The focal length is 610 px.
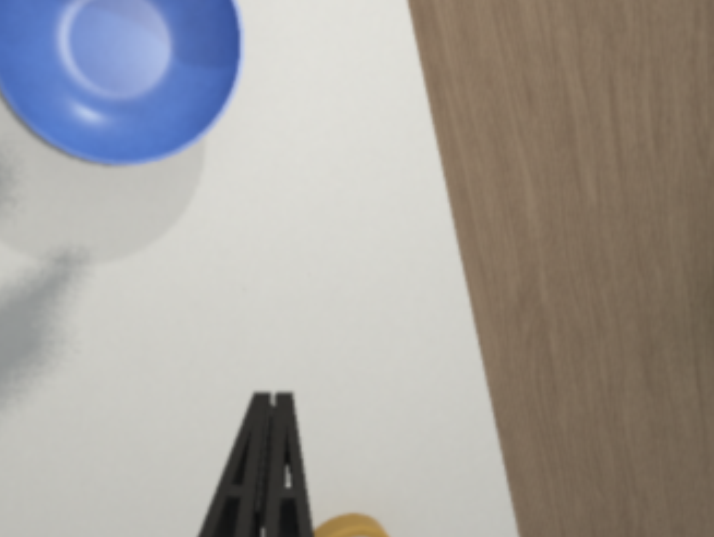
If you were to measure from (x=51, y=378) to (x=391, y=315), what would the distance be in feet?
0.896

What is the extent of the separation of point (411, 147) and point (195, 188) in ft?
0.579

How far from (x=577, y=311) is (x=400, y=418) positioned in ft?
3.939

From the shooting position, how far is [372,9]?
45.5cm

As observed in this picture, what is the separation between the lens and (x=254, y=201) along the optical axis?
459 mm

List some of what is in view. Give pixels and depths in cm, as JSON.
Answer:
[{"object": "bowl", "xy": [114, 33], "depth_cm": 39.0}]

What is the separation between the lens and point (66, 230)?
1.356 ft

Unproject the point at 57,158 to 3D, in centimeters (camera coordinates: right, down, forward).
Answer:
(-20.6, -7.6, 39.9)

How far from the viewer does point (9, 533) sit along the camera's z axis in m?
0.453

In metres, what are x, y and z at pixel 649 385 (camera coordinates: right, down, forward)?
(0.797, 0.317, 1.798)

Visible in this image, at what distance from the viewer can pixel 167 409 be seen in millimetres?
475

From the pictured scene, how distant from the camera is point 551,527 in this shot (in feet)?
5.894

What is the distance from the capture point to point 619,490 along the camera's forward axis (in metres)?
1.857

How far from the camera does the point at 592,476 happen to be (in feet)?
5.926
